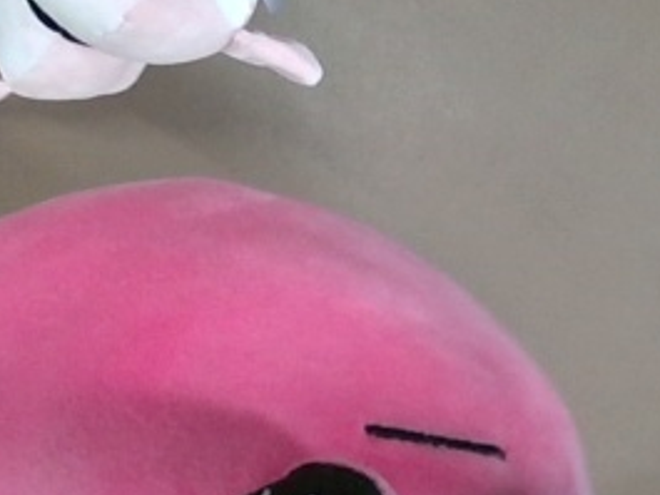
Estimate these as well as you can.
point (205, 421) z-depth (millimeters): 188
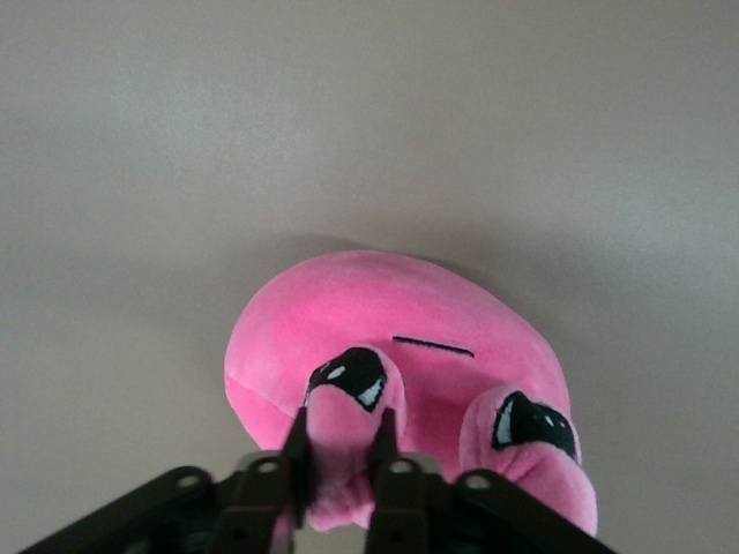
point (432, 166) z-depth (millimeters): 289
